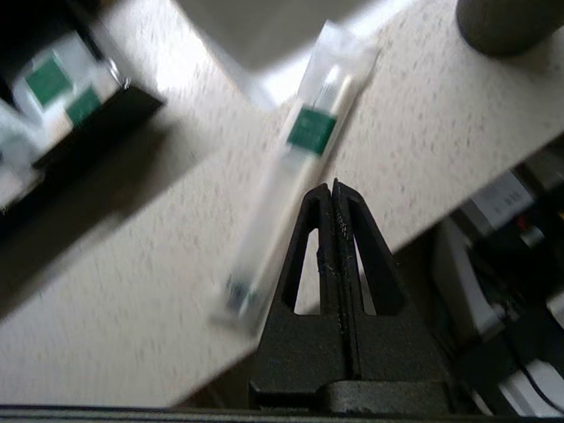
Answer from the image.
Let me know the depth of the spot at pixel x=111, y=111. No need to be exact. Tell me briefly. Depth: 10 in.
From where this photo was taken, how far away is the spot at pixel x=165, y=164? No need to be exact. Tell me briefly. Around 11 in.
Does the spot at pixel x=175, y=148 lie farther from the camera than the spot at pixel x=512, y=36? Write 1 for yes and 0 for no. 1
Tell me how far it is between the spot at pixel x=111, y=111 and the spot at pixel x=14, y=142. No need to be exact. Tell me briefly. roughly 3 in
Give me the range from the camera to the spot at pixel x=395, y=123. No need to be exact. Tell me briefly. Close to 10 in.
